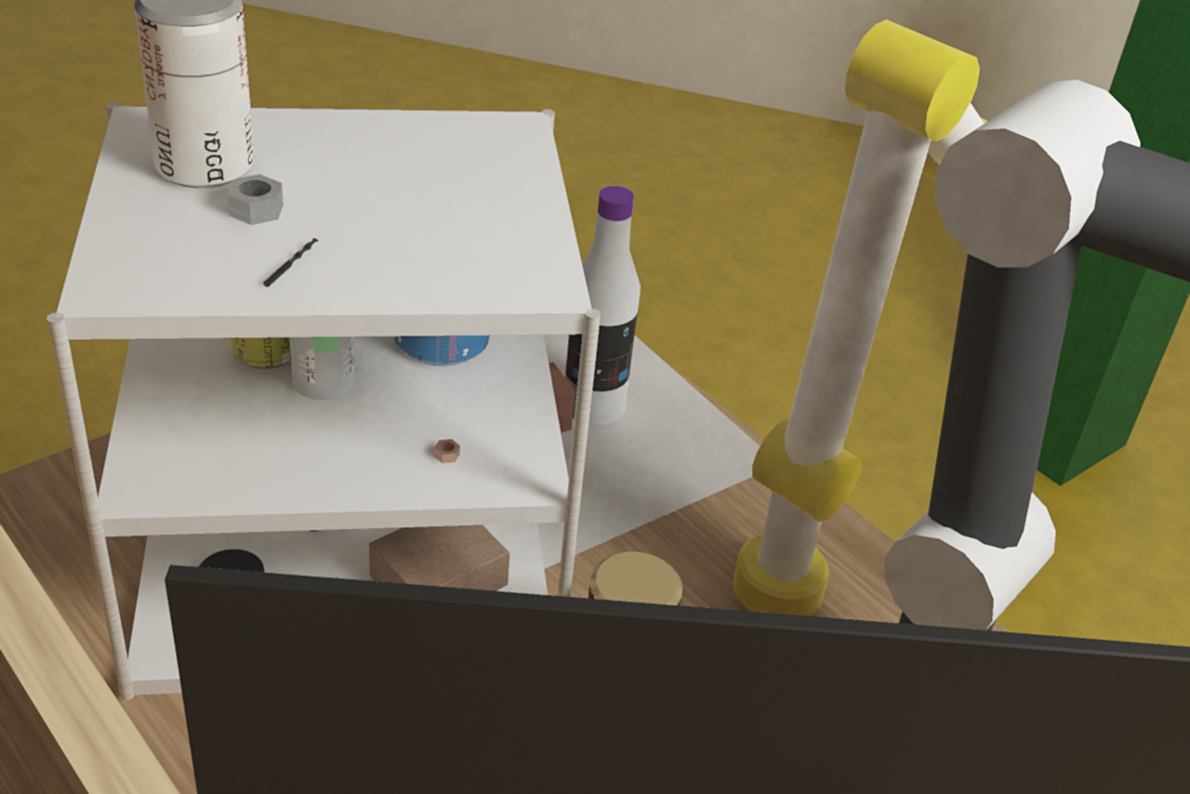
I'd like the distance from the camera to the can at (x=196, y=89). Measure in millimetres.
It's about 900mm away.
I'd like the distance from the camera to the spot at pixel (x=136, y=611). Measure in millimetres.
It's about 1082mm away.
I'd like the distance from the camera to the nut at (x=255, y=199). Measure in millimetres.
It's about 912mm away.
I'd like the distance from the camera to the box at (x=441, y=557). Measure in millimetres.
It's about 1101mm away.
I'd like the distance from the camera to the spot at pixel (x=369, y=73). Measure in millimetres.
It's about 3435mm away.
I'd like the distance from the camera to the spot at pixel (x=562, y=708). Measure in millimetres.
It's about 581mm away.
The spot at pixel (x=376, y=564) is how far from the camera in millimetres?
The depth is 1110mm.
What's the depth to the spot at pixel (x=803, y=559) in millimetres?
I'd estimate 1127mm.
